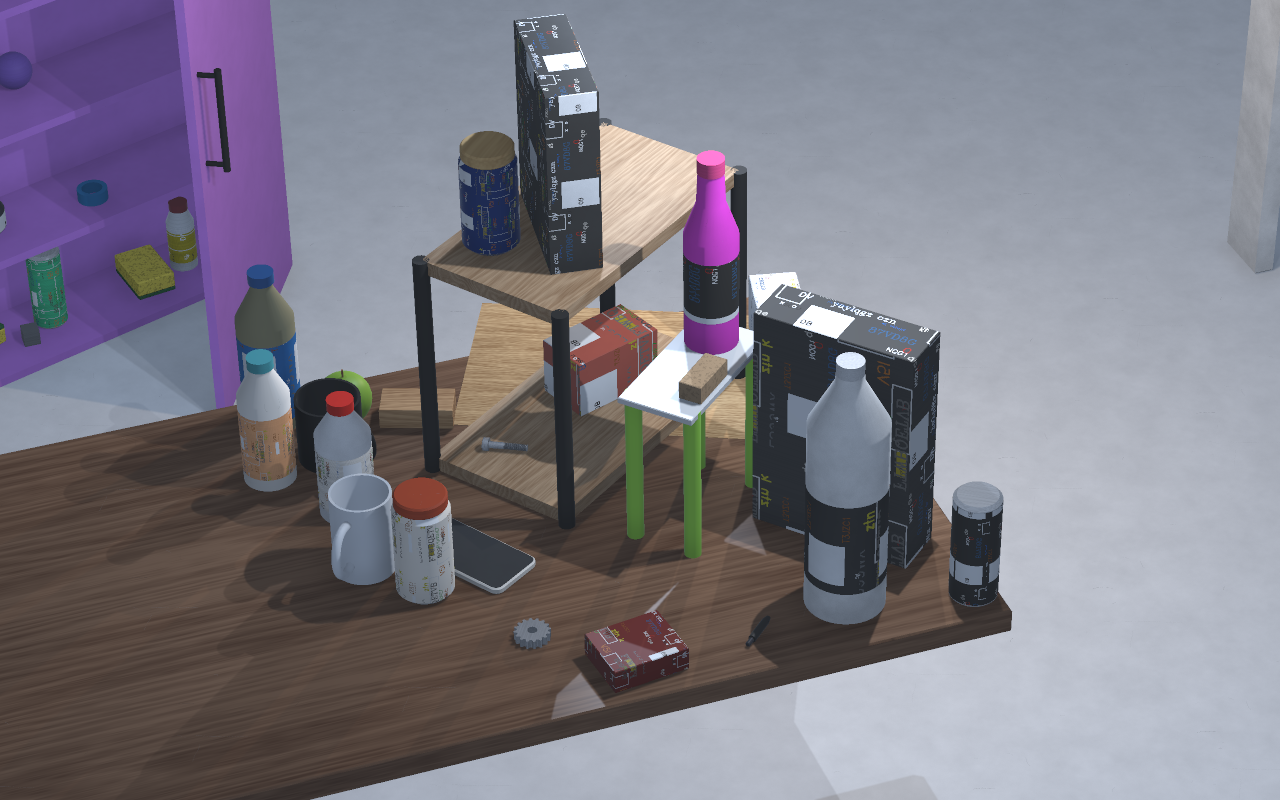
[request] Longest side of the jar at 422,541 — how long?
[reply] Roughly 0.14 metres.
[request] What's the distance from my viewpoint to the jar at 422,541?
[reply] Roughly 3.71 metres.
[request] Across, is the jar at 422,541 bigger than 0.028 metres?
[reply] Yes.
